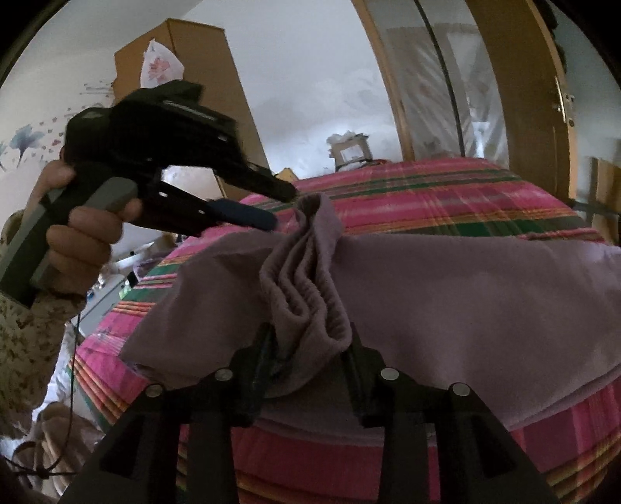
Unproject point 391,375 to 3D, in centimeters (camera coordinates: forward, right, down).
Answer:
(7.7, 3.0, 3.9)

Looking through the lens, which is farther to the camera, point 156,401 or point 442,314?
point 442,314

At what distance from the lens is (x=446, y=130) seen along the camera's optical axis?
1.280 meters

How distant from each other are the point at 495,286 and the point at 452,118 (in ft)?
5.715

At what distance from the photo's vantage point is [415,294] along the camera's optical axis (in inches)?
5.61

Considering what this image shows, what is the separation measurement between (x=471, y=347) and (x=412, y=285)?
59mm

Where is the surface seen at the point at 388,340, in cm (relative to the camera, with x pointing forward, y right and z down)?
(12.3, 4.4, 4.1)

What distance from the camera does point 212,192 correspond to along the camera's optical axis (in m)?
1.232

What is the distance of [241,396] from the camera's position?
7.0cm

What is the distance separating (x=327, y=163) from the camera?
140.6 centimetres

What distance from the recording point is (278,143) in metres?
1.533

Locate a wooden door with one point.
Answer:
(543, 116)

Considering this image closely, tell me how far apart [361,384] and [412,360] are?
4.8 cm

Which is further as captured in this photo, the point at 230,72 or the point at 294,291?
the point at 230,72

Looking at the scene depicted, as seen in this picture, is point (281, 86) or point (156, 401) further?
point (281, 86)

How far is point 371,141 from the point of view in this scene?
1.303 m

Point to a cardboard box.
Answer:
[605,187]

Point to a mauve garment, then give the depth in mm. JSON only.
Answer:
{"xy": [466, 295], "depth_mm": 128}

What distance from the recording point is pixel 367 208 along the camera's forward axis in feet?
1.113

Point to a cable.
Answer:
[71,387]

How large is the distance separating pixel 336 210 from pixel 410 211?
0.399 feet
